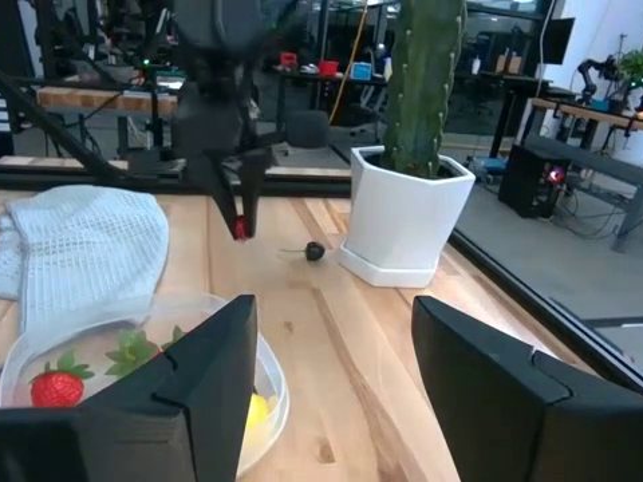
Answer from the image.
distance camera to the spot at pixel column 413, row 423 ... 323 millimeters
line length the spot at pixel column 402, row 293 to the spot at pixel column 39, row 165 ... 609 millimeters
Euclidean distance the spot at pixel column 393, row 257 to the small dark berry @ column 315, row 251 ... 97 millimeters
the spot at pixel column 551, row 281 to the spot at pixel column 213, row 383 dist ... 2612 millimeters
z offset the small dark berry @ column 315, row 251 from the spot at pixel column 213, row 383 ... 458 millimeters
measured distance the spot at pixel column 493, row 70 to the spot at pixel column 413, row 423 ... 4242 millimeters
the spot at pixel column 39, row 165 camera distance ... 682 millimeters
